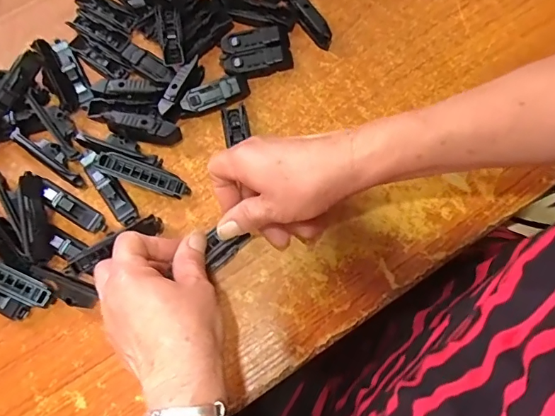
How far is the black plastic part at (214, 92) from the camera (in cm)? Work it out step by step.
Endpoints: (180, 107), (246, 82)
Real span ≈ 6.4 cm
Span in the image = √((246 - 180)² + (107 - 82)²) = 71 px
Focal length ≈ 450 px
Depth = focal length × real span / span in the image = 450 × 6.4 / 71 = 40.6 cm
